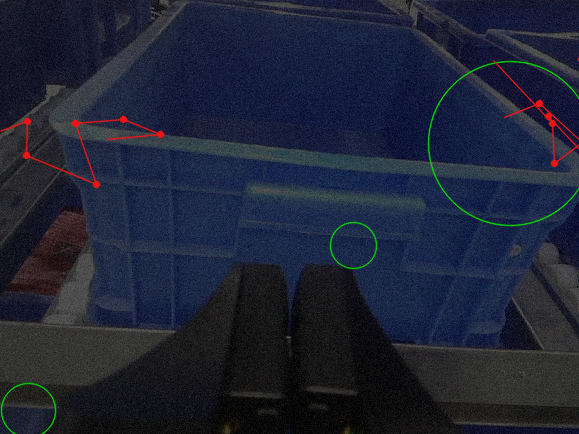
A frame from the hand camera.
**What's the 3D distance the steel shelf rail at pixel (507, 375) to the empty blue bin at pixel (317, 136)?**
16.1 inches

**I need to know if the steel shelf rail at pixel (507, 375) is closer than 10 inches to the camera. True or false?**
false

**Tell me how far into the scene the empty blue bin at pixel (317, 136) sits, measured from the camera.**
26.5 inches

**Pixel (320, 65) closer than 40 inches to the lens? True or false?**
true

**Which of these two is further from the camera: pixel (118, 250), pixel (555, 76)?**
pixel (555, 76)

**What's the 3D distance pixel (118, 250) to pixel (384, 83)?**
18.8 inches

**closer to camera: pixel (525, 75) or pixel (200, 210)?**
pixel (200, 210)

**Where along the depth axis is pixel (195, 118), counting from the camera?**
26.8 inches

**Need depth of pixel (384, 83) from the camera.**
25.7 inches

